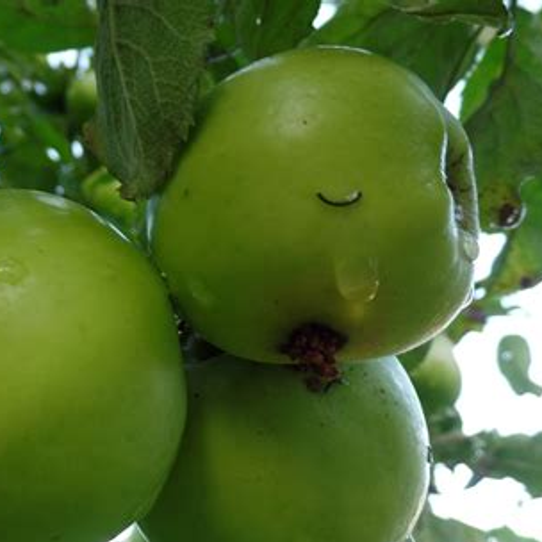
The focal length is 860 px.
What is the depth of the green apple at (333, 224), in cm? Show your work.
Endpoints: (151, 214), (479, 214)
True span ≈ 6.0 cm
Span in the image = 479 − 151 = 328 px
Depth = focal length × true span ÷ span in the image = 860 × 6.0 ÷ 328 = 15.7 cm
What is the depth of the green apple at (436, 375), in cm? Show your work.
Endpoints: (428, 345), (454, 404)
True span ≈ 2.7 cm
Span in the image = √((454 − 428)² + (404 − 345)²) = 64 px
Depth = focal length × true span ÷ span in the image = 860 × 2.7 ÷ 64 = 36.3 cm
